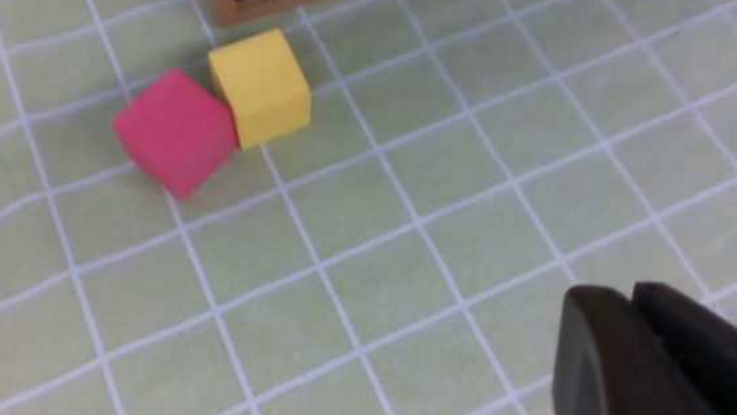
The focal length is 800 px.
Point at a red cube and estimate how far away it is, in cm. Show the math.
Location: (175, 130)
Edges: (141, 94), (215, 168)
Size in the image = √((215 − 141)² + (168 − 94)²) = 105 px
Actual size ≈ 4.8 cm
Depth = focal length × actual size / size in the image = 800 × 4.8 / 105 = 36.6 cm
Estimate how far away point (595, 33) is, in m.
0.41
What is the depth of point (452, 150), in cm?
38.0
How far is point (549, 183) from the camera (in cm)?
37.2
